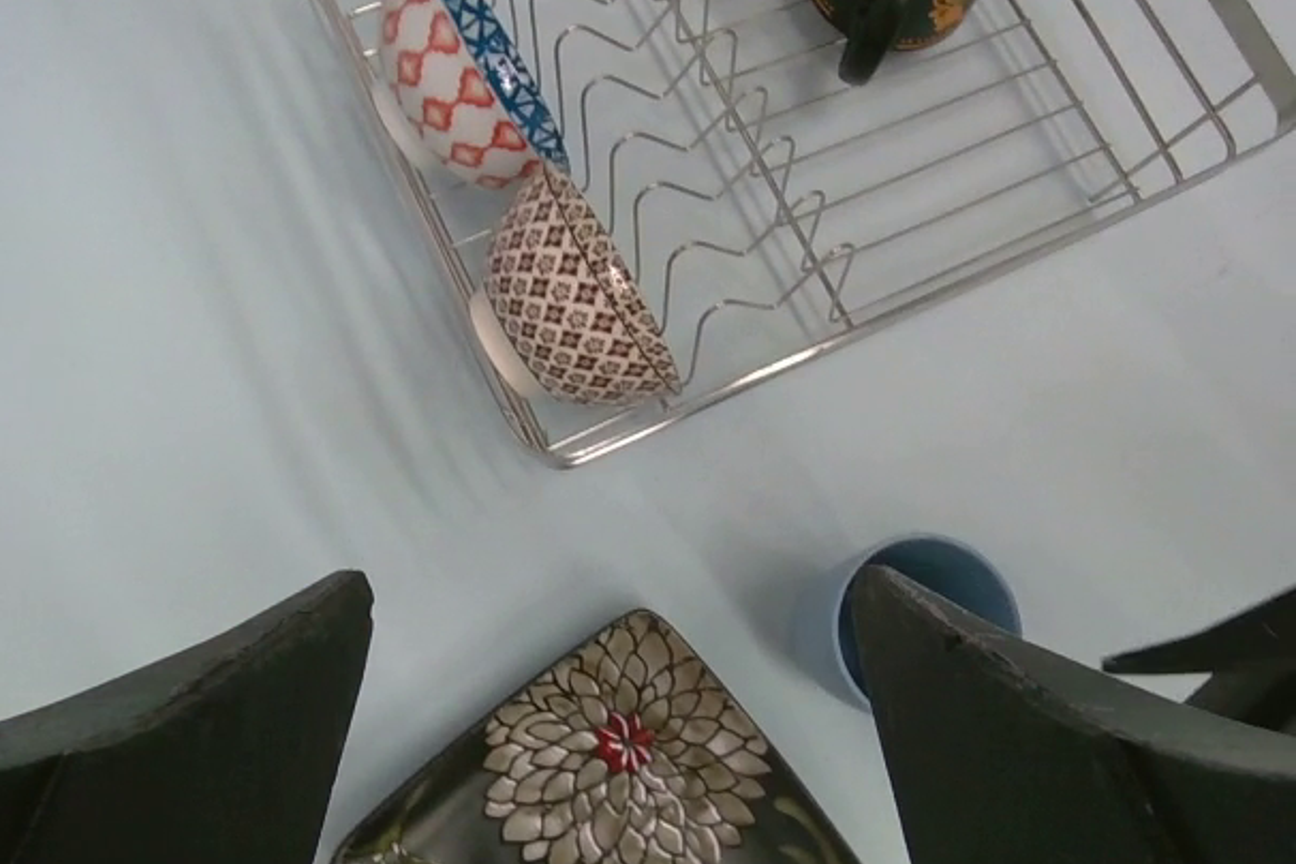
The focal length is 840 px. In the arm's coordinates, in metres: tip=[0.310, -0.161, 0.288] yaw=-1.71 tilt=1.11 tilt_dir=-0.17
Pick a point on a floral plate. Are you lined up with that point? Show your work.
Floral plate: at (614, 835)
Where the gripper would land if lowered straight down: (579, 644)
Error right in the image ~ 0.018 m
Error up in the image ~ -0.089 m
Image right, in the arm's axes = (cos(yaw), sin(yaw)) = (cos(-1.71), sin(-1.71)) = (-0.139, -0.990)
Image up, in the arm's axes = (-sin(yaw), cos(yaw)) = (0.990, -0.139)
Move = error right * image right + error up * image up = 0.018 * (-0.139, -0.990) + (-0.089) * (0.990, -0.139) = (-0.091, -0.005) m
Target = tip + move = (0.310, -0.161) + (-0.091, -0.005) = (0.219, -0.166) m
Length of the move = sqrt((-0.091)**2 + (-0.005)**2) = 0.091 m
Lined up (within 0.02 m)? 0.091 >= 0.02, so no
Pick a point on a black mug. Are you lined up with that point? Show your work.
Black mug: at (884, 9)
Where the gripper would land if lowered straight down: (579, 644)
Error right in the image ~ 0.141 m
Error up in the image ~ 0.293 m
Image right, in the arm's axes = (cos(yaw), sin(yaw)) = (cos(-1.71), sin(-1.71)) = (-0.139, -0.990)
Image up, in the arm's axes = (-sin(yaw), cos(yaw)) = (0.990, -0.139)
Move = error right * image right + error up * image up = 0.141 * (-0.139, -0.990) + 0.293 * (0.990, -0.139) = (0.270, -0.180) m
Target = tip + move = (0.310, -0.161) + (0.270, -0.180) = (0.580, -0.341) m
Length of the move = sqrt(0.270**2 + (-0.180)**2) = 0.324 m
Lined up (within 0.02 m)? 0.324 >= 0.02, so no
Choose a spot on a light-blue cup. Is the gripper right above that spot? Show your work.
Light-blue cup: at (942, 565)
Where the gripper would land if lowered straight down: (579, 644)
Error right in the image ~ 0.153 m
Error up in the image ~ 0.031 m
Image right, in the arm's axes = (cos(yaw), sin(yaw)) = (cos(-1.71), sin(-1.71)) = (-0.139, -0.990)
Image up, in the arm's axes = (-sin(yaw), cos(yaw)) = (0.990, -0.139)
Move = error right * image right + error up * image up = 0.153 * (-0.139, -0.990) + 0.031 * (0.990, -0.139) = (0.009, -0.156) m
Target = tip + move = (0.310, -0.161) + (0.009, -0.156) = (0.319, -0.317) m
Length of the move = sqrt(0.009**2 + (-0.156)**2) = 0.156 m
Lined up (within 0.02 m)? 0.156 >= 0.02, so no
